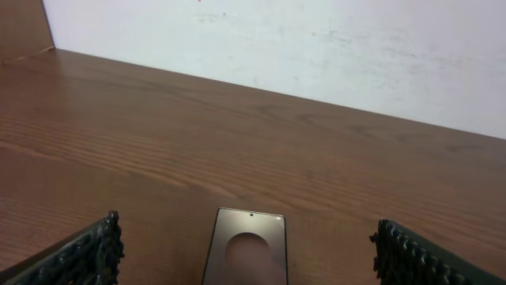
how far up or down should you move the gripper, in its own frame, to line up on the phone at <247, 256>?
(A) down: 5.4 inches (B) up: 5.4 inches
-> A
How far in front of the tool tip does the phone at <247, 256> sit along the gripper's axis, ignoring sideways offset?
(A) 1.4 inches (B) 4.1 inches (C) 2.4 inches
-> B
